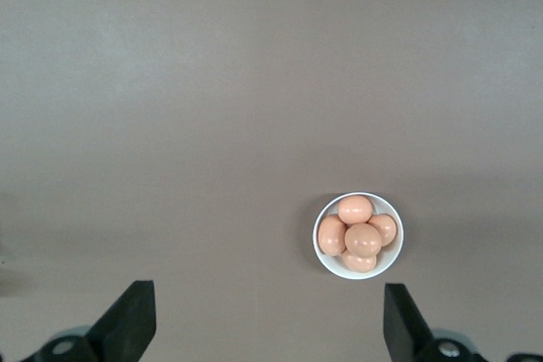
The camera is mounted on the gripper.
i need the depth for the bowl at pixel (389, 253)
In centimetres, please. The estimated depth of the bowl at pixel (389, 253) from the camera is 52.1 centimetres.
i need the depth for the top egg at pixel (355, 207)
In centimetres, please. The estimated depth of the top egg at pixel (355, 207) from the camera is 50.4 centimetres.
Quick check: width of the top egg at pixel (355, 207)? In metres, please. Edge to edge, the top egg at pixel (355, 207) spans 0.044 metres.
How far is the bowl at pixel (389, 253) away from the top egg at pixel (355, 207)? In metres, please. The top egg at pixel (355, 207) lies at a distance from the bowl at pixel (389, 253) of about 0.082 metres.
